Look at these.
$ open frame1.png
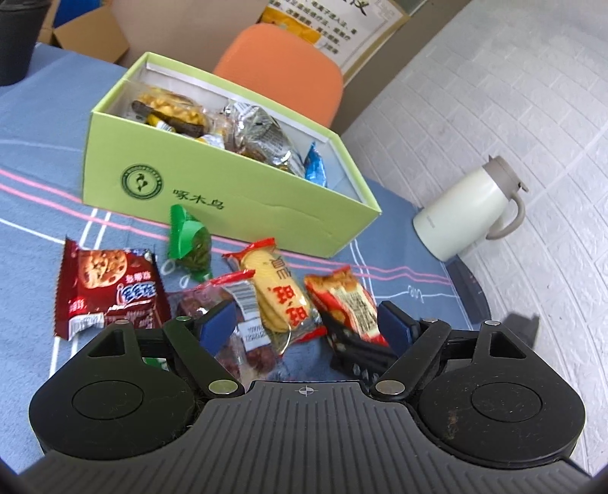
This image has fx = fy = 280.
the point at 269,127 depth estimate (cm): 26.5
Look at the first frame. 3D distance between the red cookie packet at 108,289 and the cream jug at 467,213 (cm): 60.2
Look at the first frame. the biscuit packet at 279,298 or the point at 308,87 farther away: point at 308,87
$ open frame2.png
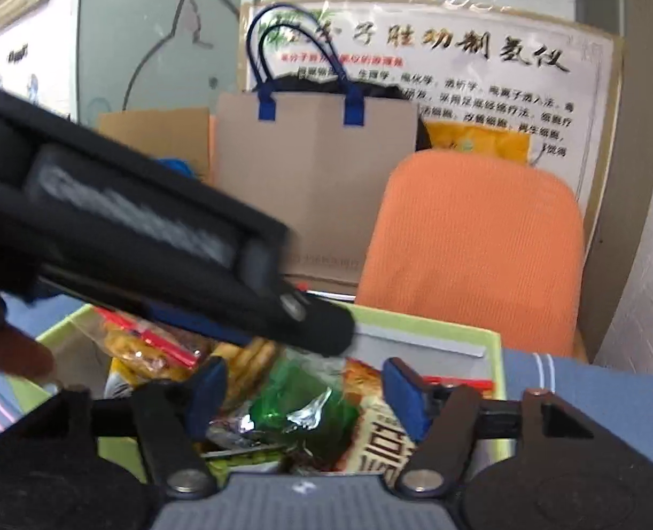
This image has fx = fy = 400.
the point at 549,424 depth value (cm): 8.0
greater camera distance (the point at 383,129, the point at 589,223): point at 589,223
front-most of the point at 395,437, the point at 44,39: point at 395,437
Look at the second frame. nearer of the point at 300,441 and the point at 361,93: point at 300,441
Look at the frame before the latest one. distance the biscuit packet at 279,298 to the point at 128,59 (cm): 80.0
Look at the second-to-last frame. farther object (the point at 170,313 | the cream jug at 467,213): cream jug at 467,213
